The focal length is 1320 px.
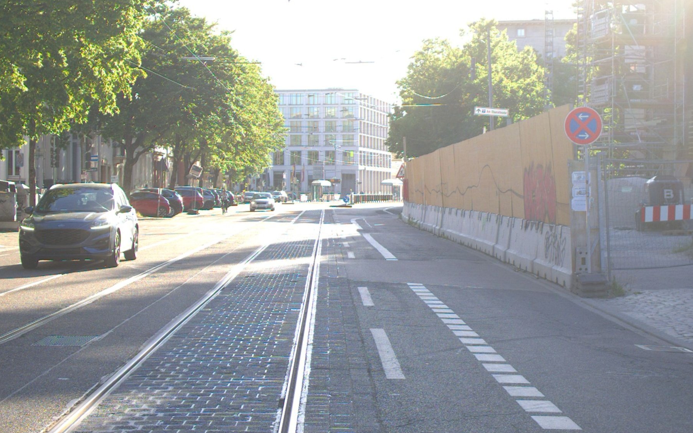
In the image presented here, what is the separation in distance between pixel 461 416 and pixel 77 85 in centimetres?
4056

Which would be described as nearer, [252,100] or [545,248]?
[545,248]

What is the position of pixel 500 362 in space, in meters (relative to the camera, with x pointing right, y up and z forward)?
(1.40, -1.32, 12.06)

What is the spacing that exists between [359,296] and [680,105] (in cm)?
4412

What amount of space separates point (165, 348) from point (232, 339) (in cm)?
97

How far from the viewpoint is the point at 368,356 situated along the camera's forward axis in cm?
1208

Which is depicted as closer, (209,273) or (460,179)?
(209,273)

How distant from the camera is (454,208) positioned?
4534 centimetres

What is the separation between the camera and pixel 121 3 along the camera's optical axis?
32.4 meters

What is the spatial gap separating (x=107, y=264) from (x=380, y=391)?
16995mm

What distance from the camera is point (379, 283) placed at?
22103 mm

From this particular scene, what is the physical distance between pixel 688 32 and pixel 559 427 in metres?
56.0

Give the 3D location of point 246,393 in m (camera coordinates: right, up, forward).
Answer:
(-0.74, -1.30, 9.75)

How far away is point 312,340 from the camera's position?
13.3 meters

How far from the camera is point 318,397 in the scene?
9656 mm

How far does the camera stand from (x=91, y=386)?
1006 cm

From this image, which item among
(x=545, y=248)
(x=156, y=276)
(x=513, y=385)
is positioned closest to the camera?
(x=513, y=385)

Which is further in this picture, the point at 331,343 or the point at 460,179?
the point at 460,179

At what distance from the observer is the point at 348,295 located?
63.9ft

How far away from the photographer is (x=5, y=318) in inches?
600

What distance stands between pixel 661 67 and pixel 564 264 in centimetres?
4196

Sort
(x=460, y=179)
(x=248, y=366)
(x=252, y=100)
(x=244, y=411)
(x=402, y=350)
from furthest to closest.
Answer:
(x=252, y=100)
(x=460, y=179)
(x=402, y=350)
(x=248, y=366)
(x=244, y=411)

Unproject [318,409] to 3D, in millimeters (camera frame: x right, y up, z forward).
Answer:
(-194, -1328, 9184)
